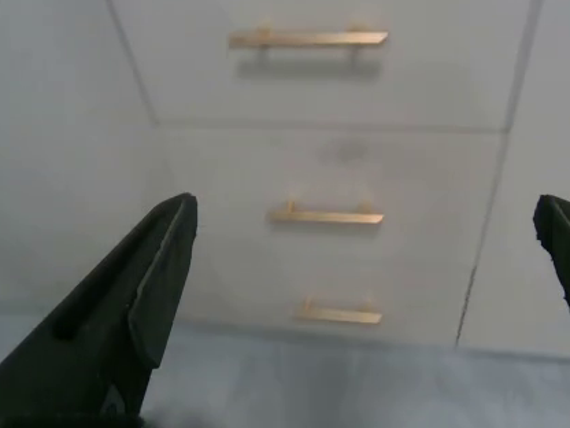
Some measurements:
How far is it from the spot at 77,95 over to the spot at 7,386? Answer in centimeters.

54.2 cm

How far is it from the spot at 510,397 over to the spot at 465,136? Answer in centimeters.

48.8 cm

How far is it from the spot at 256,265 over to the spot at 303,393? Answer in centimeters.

24.8 cm

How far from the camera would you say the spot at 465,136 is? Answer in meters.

0.472 m

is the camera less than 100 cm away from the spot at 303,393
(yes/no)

Yes

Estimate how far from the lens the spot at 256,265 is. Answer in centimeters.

73.1 cm

